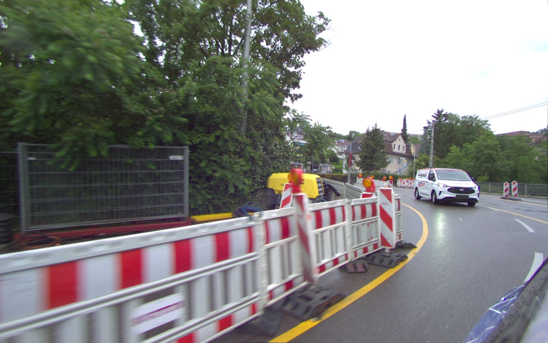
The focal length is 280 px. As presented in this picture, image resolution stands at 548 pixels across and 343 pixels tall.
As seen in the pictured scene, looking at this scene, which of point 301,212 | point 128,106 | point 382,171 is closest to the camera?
point 128,106

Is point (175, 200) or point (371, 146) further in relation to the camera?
point (371, 146)

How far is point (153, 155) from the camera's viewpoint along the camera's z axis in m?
7.58

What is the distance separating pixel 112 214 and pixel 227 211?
317cm

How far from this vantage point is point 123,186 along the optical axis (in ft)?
24.4

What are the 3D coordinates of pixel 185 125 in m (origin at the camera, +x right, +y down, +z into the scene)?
(-2.55, -1.25, 8.52)

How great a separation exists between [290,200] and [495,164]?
5323 cm

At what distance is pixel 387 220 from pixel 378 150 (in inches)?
1658

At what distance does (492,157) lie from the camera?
4745 centimetres

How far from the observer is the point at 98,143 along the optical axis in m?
6.48

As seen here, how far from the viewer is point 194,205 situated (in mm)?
8466

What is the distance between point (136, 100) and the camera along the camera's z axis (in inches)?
274

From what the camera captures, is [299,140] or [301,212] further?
[299,140]

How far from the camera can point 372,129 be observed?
5994 centimetres

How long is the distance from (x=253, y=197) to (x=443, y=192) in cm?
1055

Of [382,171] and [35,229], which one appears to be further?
[382,171]

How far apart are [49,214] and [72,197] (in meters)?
2.06

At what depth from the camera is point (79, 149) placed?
6.52 metres

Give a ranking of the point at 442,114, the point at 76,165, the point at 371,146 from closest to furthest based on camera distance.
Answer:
the point at 76,165
the point at 371,146
the point at 442,114

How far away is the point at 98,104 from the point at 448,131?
7416 centimetres

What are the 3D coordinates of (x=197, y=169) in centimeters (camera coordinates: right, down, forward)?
(-226, 3, 877)

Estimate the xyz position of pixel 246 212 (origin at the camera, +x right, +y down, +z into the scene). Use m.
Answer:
(-0.65, 1.18, 7.80)

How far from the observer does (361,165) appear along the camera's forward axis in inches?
2369
